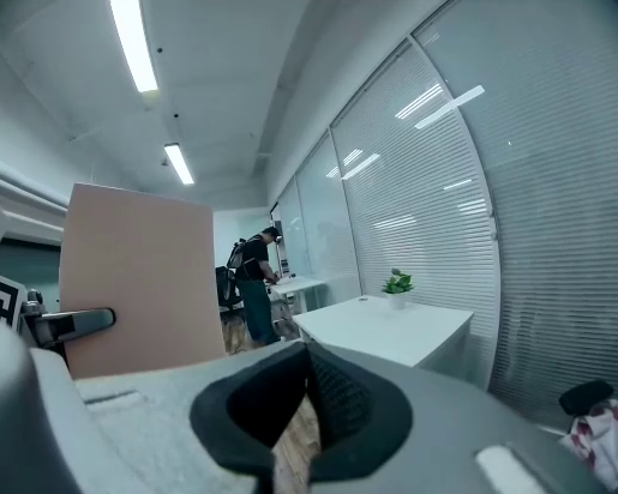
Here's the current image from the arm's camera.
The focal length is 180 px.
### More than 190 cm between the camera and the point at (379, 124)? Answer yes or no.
no

